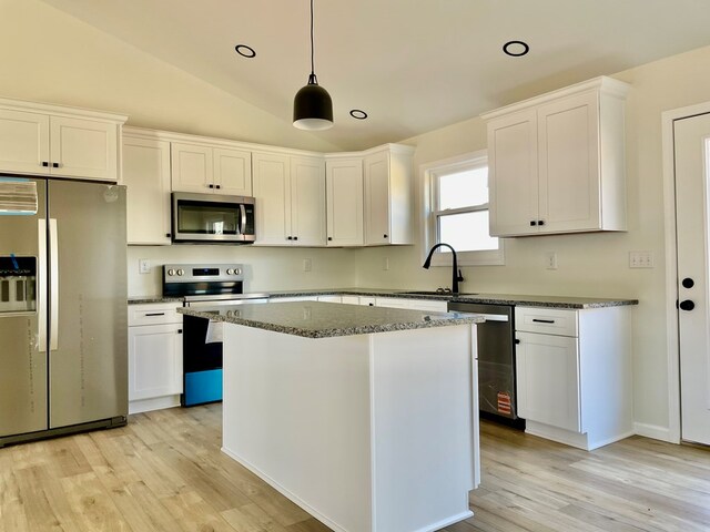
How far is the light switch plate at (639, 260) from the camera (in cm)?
317.0
